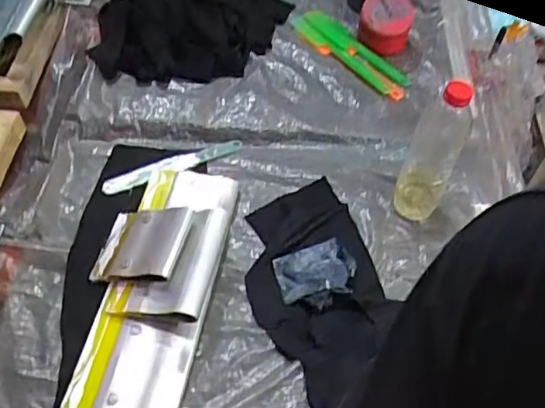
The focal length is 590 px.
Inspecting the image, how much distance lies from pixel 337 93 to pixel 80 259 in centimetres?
48.2

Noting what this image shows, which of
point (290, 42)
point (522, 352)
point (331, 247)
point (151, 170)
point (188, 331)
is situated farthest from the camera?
point (290, 42)

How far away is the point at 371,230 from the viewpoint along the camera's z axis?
2.689 ft

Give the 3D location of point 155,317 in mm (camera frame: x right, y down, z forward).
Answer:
(-142, 137, 712)

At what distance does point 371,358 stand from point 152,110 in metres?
0.522

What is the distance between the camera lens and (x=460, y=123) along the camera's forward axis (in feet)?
2.359

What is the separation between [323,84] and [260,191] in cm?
23.7

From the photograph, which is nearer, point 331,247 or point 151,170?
point 331,247

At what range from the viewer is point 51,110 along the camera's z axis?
0.938 metres

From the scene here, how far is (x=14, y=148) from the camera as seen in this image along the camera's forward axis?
866 millimetres

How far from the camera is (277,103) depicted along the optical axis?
951 millimetres

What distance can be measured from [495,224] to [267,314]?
48.6 centimetres

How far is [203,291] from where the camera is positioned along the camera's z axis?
2.361 feet

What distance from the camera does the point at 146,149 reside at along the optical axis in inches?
35.99

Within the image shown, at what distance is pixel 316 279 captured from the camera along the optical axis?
0.758 metres

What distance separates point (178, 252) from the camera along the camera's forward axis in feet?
2.342

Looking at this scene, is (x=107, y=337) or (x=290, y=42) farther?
(x=290, y=42)

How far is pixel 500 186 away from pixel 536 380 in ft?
2.367

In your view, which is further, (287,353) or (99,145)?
(99,145)

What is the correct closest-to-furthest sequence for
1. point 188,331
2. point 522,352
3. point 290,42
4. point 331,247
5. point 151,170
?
point 522,352, point 188,331, point 331,247, point 151,170, point 290,42

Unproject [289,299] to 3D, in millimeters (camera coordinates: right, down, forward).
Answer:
(21, 122, 752)

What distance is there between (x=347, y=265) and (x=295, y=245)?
78 millimetres

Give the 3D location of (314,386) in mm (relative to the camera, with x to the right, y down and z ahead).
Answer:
(50, 216, 694)
